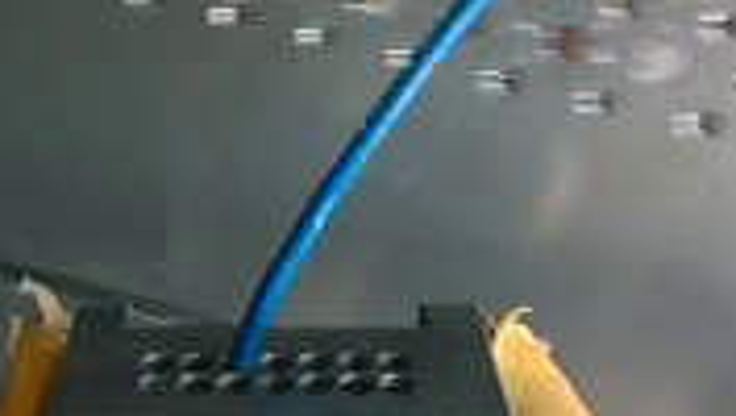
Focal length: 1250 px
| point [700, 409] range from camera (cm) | 27.0 |
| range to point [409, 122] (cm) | 27.0 |
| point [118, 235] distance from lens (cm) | 28.3 |
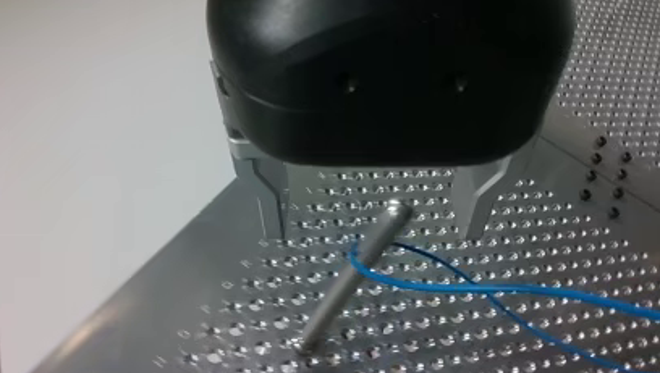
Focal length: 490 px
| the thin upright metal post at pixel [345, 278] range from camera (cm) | 23.7 |
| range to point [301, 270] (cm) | 34.0 |
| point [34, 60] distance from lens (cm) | 38.4 |
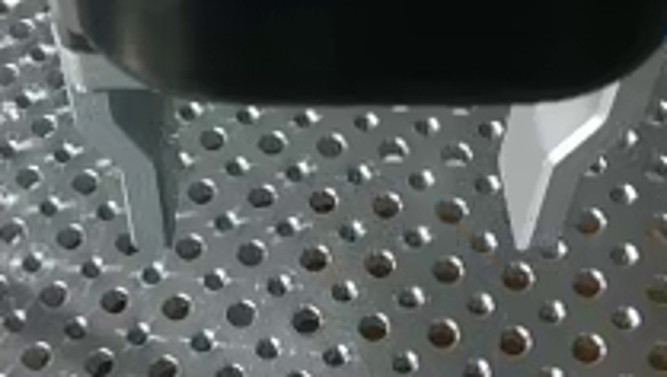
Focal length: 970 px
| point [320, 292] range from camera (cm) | 29.2 |
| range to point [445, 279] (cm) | 29.7 |
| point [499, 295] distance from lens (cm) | 28.8 |
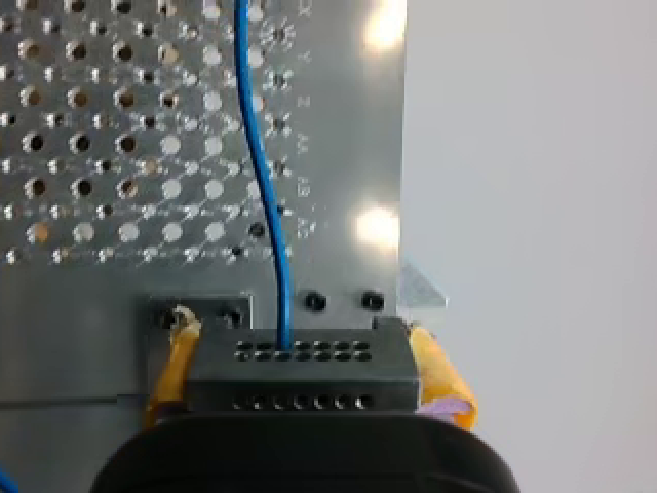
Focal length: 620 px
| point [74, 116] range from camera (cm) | 27.6 |
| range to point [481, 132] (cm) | 31.9 |
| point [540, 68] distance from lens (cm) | 32.0 |
